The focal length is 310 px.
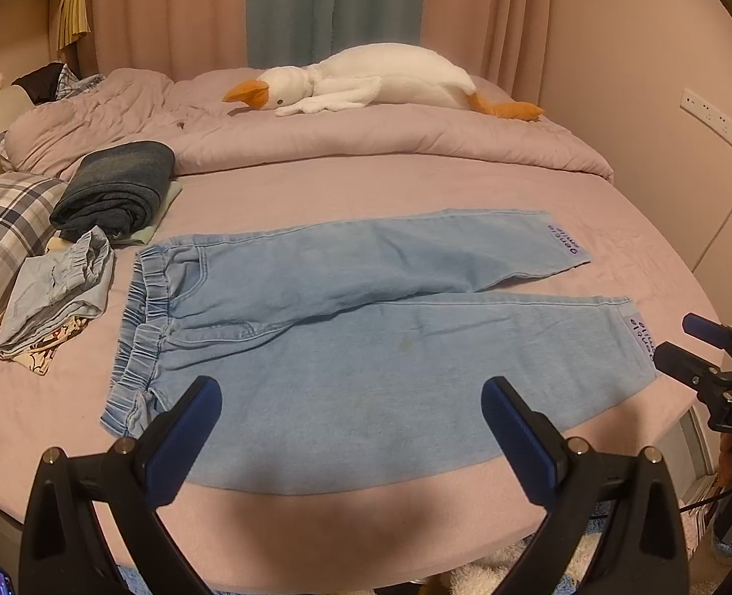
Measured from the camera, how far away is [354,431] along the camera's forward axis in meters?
0.237

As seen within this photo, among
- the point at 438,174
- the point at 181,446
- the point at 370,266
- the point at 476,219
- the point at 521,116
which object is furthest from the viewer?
the point at 521,116

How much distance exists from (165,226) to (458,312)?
451mm

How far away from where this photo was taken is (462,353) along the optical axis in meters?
0.295

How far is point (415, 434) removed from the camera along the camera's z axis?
23.8 centimetres

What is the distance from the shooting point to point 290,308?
0.303 m

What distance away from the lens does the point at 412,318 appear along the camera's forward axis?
0.318m

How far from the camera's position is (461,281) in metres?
0.349

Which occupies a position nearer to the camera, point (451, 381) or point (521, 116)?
point (451, 381)

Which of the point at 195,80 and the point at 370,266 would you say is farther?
the point at 195,80

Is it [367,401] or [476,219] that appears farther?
[476,219]

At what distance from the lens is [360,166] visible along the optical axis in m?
0.561

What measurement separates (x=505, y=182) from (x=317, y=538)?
2.183ft

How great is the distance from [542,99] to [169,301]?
181.3cm

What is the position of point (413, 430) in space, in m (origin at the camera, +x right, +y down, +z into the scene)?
(0.041, 0.111, 0.240)

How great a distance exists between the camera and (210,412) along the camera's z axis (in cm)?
9.6

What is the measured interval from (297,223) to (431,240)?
7.47 inches

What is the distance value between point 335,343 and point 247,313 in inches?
3.72

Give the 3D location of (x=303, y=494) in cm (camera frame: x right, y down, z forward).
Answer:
(-4.6, 14.9, 19.7)

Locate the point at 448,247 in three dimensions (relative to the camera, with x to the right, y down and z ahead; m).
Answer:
(0.105, -0.063, 0.380)

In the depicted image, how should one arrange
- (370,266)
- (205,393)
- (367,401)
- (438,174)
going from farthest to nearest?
(438,174) → (370,266) → (367,401) → (205,393)

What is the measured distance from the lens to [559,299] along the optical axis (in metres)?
0.352

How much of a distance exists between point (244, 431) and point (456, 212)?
0.418 metres
